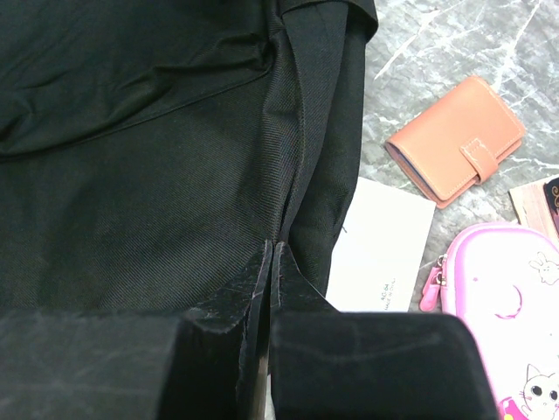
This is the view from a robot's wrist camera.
the orange wallet span across: 0.110 m
the orange wallet depth value: 0.299 m
camera range to the pink pencil case: 0.268 m
the pink pencil case seen at (x=489, y=289) → the white notebook seen at (x=380, y=245) length: 0.095 m
